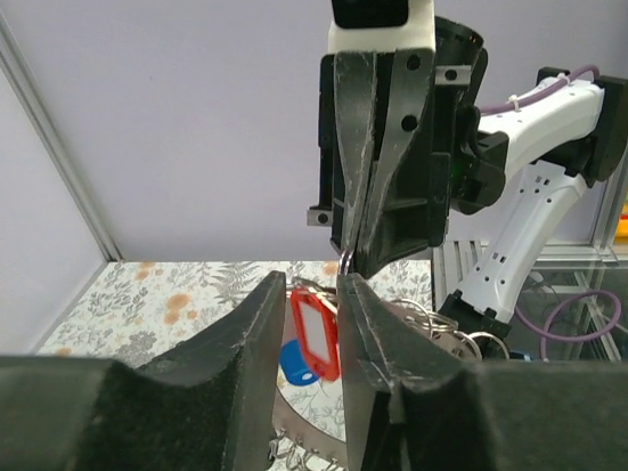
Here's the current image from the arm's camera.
If I'm looking through this camera, how far away is the spot at (585, 162), in centimeters? 49.0 centimeters
what depth is the spot at (198, 82) at
(Unit: centimeters) 77.1 centimeters
Depth of the spot at (251, 8) from the viewer, in centimeters? 68.4 centimeters
The spot at (602, 16) or the spot at (361, 46): which one is nearer the camera? The spot at (361, 46)
How far from the spot at (326, 170) is the spot at (251, 8), in centimeters? 54.9 centimeters
Is the camera closer to the spot at (75, 456) than to the spot at (326, 170)? Yes or no? Yes
What is the distance between the spot at (585, 162) and the spot at (361, 46), measured point to point, in centimeters? 37.9 centimeters
